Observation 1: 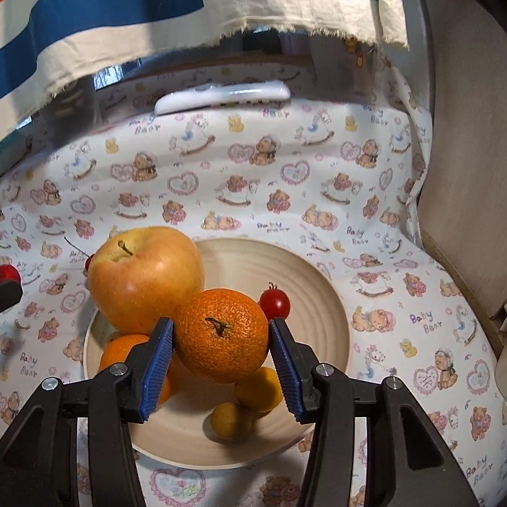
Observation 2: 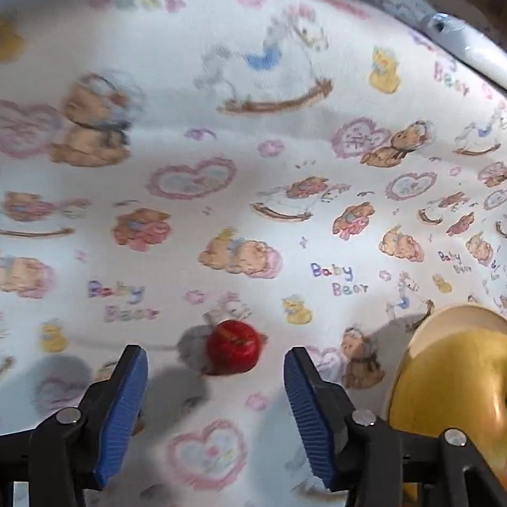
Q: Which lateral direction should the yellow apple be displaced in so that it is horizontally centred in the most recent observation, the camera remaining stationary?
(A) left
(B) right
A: (A) left
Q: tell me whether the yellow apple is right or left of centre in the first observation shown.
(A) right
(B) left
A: (B) left
